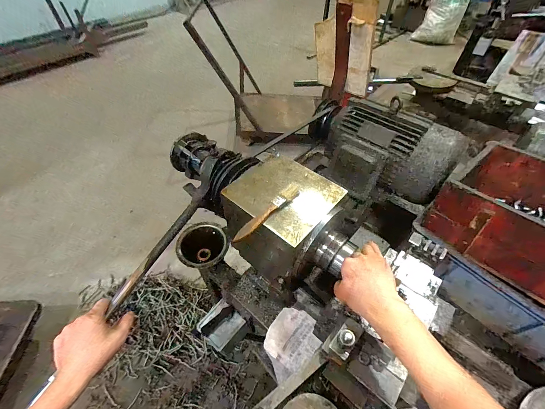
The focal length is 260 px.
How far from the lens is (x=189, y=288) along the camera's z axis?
4.308ft

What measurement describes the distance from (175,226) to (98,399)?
3.510ft

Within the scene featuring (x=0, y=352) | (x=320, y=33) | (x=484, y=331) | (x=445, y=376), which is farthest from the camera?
(x=0, y=352)

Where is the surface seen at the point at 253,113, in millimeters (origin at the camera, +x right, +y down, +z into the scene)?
(-167, -808, 2283)

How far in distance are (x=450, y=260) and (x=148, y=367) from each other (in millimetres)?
1249

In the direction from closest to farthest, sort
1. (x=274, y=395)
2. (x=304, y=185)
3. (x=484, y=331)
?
1. (x=274, y=395)
2. (x=304, y=185)
3. (x=484, y=331)

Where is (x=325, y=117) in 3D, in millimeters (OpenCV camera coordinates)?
(152, -252, 745)

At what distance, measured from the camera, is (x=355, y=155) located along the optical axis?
614mm

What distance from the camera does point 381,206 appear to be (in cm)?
112.2

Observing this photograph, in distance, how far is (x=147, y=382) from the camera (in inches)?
44.09

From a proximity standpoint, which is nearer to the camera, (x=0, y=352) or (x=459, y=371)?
(x=459, y=371)

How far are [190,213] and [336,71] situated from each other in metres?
0.690

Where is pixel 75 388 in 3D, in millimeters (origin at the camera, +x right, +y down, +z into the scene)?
(-253, 236, 335)

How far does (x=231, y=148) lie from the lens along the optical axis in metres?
2.225

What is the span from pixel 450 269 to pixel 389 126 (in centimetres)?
35.9

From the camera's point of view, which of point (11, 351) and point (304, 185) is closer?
point (304, 185)

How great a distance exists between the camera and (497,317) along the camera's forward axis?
1.833 ft

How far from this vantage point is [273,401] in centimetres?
37.2

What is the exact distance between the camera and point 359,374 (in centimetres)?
37.9

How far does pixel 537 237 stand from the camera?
451mm

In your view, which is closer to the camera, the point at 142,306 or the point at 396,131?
the point at 396,131

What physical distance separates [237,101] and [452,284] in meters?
1.717

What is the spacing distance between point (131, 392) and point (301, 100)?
7.235 ft
